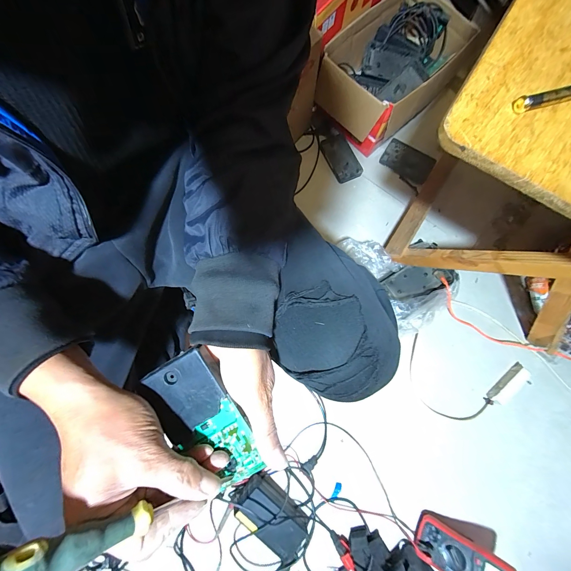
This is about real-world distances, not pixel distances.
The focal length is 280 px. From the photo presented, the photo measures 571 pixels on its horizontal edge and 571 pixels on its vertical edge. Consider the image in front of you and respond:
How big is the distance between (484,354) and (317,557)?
662 millimetres

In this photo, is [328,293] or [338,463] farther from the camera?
[338,463]

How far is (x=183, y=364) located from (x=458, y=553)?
0.786 meters

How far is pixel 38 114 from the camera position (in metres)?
0.174

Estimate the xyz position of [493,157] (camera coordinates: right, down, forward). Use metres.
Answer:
(0.210, -0.129, 0.285)

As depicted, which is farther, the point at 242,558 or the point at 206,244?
the point at 242,558

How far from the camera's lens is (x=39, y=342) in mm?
225

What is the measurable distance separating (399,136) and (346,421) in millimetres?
861

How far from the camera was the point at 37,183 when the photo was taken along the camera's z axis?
0.215m

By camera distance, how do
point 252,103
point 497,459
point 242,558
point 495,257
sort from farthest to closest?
point 497,459 → point 242,558 → point 495,257 → point 252,103

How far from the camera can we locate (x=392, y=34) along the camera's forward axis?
31.97 inches

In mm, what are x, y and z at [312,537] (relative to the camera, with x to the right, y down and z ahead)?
(65, 604, 677)

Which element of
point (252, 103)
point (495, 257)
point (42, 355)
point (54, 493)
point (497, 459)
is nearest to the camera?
point (42, 355)

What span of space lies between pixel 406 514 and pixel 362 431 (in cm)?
20.2

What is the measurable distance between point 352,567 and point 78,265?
2.694 ft

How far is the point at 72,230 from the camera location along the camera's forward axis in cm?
24.6

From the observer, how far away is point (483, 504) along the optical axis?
0.712m

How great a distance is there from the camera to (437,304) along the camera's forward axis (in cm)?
74.7

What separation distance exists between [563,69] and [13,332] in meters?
0.591

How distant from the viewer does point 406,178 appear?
877mm

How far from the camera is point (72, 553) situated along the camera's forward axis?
0.526 feet

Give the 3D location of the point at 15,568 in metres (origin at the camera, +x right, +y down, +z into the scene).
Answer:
(-0.138, 0.145, 0.145)

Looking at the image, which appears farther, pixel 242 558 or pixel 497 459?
pixel 497 459
